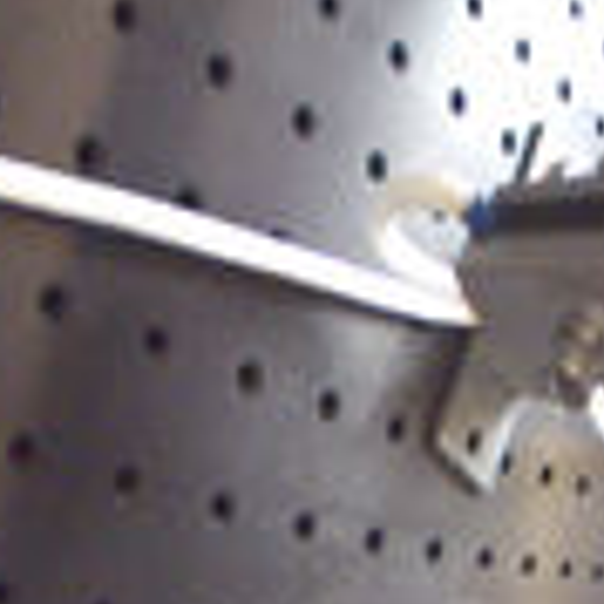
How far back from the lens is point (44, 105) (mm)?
139
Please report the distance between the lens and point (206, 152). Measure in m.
0.161
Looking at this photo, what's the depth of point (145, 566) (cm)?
15.8
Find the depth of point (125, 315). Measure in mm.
152
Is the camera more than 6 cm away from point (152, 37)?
yes
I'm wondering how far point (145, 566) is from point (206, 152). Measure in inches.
2.9
